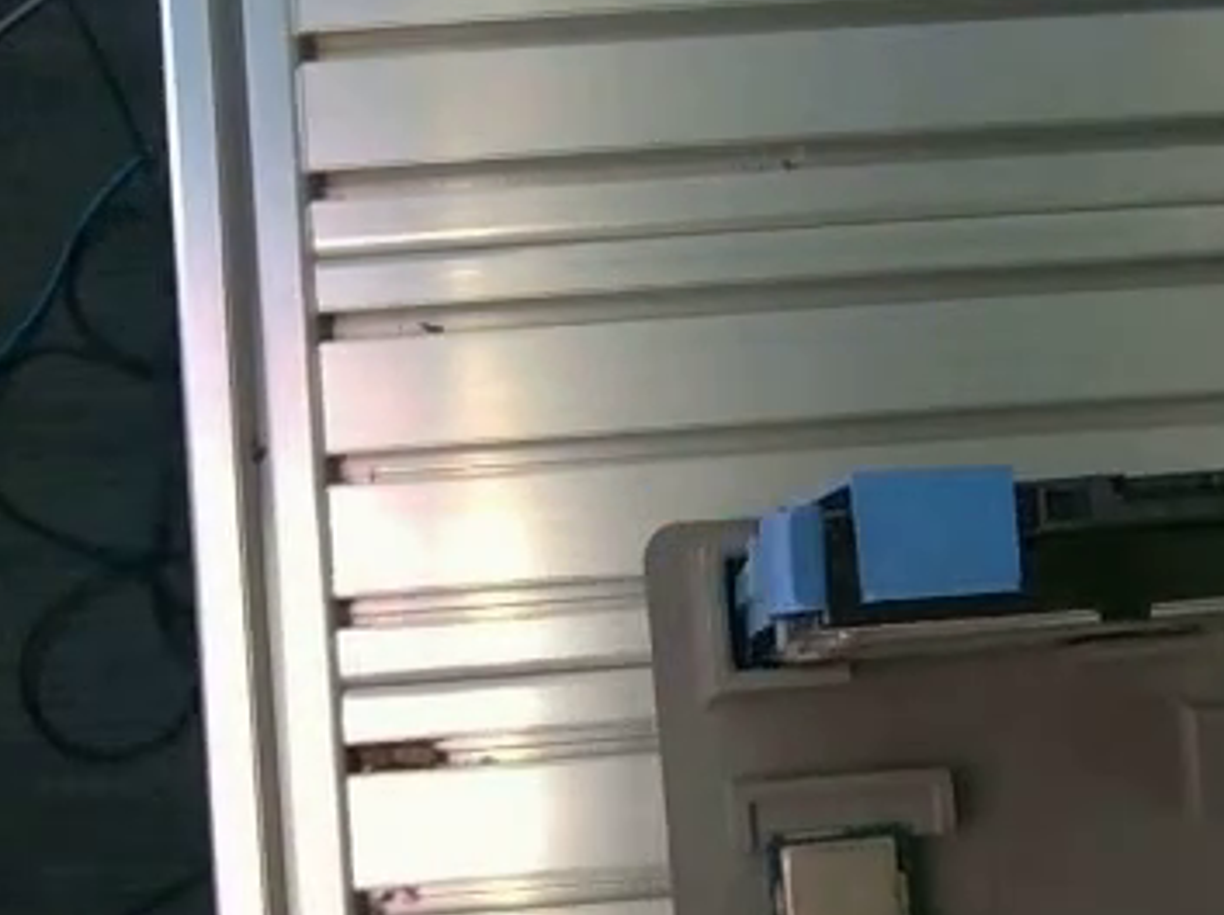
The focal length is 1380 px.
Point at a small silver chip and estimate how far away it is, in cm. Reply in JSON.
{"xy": [840, 889], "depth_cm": 35.7}
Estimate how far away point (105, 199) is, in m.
1.220
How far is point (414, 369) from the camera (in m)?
0.382
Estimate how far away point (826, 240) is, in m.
0.386
